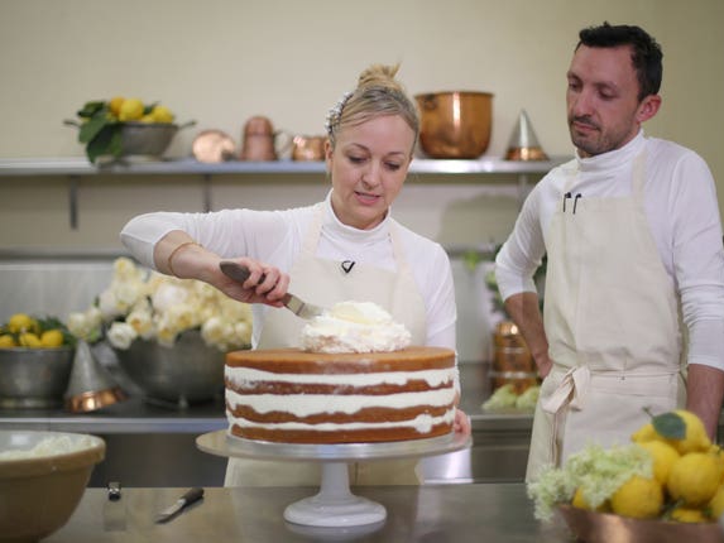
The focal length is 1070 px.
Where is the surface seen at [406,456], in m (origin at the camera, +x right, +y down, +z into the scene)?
(0.06, 0.26, 1.52)

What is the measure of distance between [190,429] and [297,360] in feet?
5.66

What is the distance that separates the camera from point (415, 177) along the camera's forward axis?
407cm

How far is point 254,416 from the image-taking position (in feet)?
5.45

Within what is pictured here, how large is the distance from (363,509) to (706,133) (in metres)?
2.74

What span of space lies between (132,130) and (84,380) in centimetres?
93

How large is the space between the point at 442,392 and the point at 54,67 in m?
2.89

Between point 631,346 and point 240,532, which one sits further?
point 631,346

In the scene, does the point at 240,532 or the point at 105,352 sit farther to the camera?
the point at 105,352

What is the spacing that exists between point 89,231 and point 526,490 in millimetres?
2649

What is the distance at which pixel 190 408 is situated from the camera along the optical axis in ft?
11.3

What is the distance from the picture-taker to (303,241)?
7.02 feet

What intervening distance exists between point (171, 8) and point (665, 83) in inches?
74.7

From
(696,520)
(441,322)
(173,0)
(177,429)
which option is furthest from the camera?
(173,0)

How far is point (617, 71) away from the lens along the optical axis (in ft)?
7.71

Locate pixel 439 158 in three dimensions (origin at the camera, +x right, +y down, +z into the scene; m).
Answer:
(0.28, -0.41, 3.92)

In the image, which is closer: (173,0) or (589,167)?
(589,167)

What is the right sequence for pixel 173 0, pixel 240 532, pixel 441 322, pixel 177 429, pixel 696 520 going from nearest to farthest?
1. pixel 696 520
2. pixel 240 532
3. pixel 441 322
4. pixel 177 429
5. pixel 173 0

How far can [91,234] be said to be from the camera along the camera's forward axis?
13.5ft

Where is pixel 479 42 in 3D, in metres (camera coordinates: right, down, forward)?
(0.45, -0.88, 4.13)

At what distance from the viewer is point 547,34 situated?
13.6 ft

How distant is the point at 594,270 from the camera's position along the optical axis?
240 cm

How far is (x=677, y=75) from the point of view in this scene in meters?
4.06
